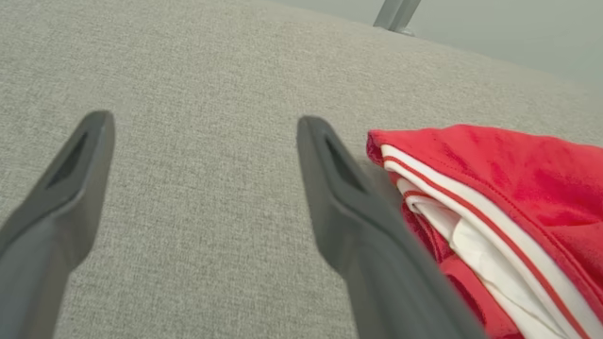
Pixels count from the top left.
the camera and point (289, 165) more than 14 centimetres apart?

yes

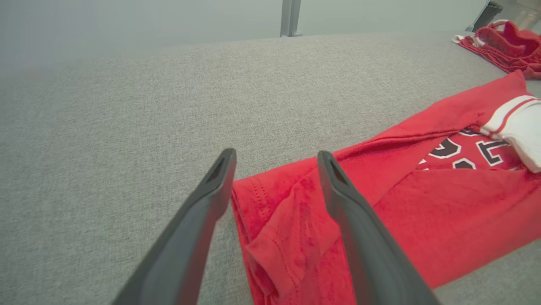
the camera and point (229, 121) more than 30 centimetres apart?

no

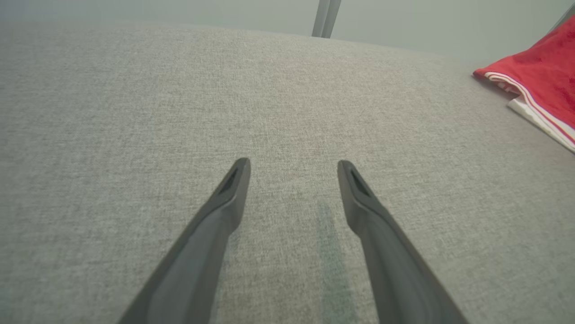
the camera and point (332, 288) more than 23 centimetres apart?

no

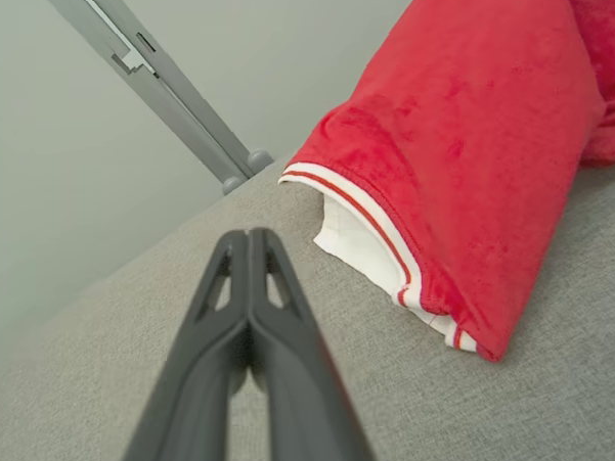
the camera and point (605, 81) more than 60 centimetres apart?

no

